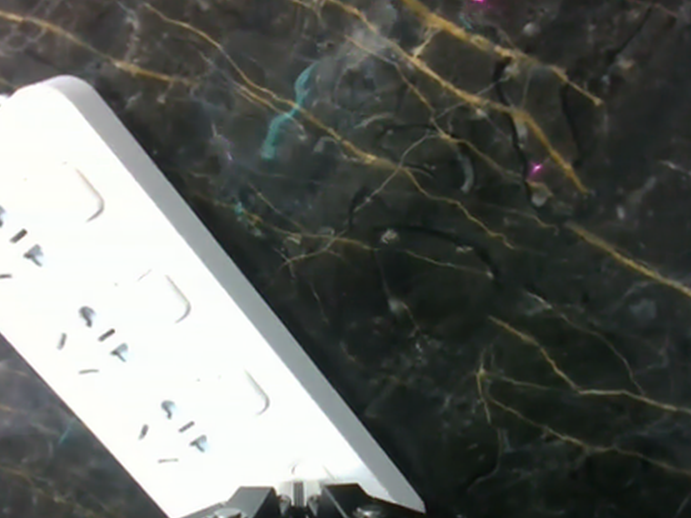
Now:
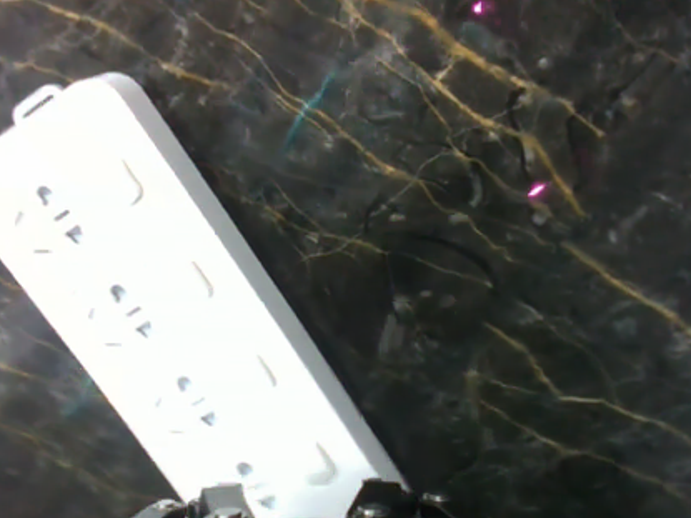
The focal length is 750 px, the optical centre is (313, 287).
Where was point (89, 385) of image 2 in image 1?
[71, 415]
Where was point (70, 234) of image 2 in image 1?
[30, 255]
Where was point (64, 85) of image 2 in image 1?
[10, 93]
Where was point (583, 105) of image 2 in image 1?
[576, 72]
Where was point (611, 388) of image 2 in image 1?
[633, 378]
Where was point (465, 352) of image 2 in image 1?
[470, 349]
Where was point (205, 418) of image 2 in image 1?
[196, 443]
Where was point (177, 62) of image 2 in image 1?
[131, 59]
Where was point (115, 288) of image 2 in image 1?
[85, 311]
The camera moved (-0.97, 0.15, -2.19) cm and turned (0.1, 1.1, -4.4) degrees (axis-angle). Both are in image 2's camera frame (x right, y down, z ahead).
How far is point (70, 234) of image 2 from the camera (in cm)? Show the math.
In image 1: (30, 255)
Lens distortion: small
With the camera's turn undone = (30, 255) rotated by (-0.1, -1.1, 4.4) degrees = (17, 234)
Parallax in x = 17 - 70 = -53 px
Pixels from centre = 17 - 313 = -296 px
Depth = (focal length * move right - pixels from centre * move ahead) / parallax = (750 * (-0.97) - (-296) * (-2.19)) / (-53) = (-727.5 - 648.24) / (-53) = -1375.74 / (-53) = 26.0 cm
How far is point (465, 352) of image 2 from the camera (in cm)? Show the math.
In image 1: (470, 349)
Lens distortion: small
With the camera's turn undone = (470, 349) rotated by (-0.1, -1.1, 4.4) degrees = (450, 361)
Parallax in x = 450 - 465 = -15 px
Pixels from centre = 450 - 313 = 137 px
Depth = (focal length * move right - pixels from centre * move ahead) / parallax = (750 * (-0.97) - 137 * (-2.19)) / (-15) = (-727.5 - (-300.03)) / (-15) = -427.47 / (-15) = 28.5 cm
